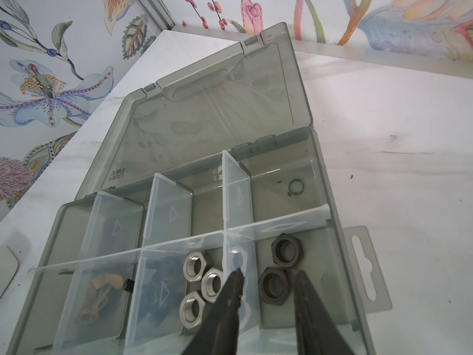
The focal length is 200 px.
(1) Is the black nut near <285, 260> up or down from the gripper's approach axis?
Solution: down
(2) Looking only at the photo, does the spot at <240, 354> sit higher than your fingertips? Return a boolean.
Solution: false
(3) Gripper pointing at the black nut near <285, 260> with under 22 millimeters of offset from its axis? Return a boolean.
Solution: false
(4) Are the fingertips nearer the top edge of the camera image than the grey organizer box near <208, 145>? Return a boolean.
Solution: false
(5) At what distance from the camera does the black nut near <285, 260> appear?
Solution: ~165 millimeters
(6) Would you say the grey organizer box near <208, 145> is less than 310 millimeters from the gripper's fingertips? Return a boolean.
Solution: true
